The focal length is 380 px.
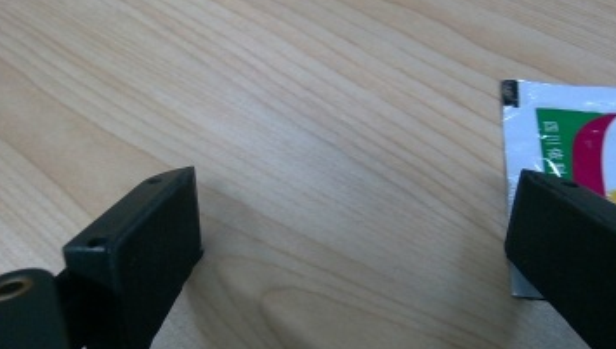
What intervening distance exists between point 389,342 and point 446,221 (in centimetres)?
3.6

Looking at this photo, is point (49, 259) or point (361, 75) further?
point (361, 75)

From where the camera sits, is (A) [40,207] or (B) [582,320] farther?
(A) [40,207]

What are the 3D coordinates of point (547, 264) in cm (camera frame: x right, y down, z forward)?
(4.9, 1.8, 7.5)

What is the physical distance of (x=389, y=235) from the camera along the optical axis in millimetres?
102

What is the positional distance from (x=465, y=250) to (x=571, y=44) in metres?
0.092

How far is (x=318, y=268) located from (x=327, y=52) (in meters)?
0.075

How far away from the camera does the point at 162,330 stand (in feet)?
0.302

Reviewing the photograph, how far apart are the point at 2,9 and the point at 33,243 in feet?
0.334

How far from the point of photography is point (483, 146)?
0.114 meters

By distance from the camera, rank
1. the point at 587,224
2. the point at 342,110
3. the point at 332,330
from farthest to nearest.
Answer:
the point at 342,110 > the point at 332,330 > the point at 587,224

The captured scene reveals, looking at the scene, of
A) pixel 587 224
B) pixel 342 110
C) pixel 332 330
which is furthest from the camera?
pixel 342 110

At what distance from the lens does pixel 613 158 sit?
110 millimetres

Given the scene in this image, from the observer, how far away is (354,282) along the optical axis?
9.6cm

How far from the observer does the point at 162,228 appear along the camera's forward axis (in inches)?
2.87

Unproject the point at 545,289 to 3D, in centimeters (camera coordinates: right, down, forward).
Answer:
(4.9, 2.3, 7.6)

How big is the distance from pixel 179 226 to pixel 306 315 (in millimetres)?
38

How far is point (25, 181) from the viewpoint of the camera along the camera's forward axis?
11.1 cm

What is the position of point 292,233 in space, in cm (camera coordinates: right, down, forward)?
(-0.4, 1.6, 10.3)

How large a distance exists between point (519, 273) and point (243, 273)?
0.235 feet

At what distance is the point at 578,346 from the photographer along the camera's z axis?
0.088 meters

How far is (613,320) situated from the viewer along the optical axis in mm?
62

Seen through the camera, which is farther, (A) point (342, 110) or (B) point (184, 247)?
(A) point (342, 110)
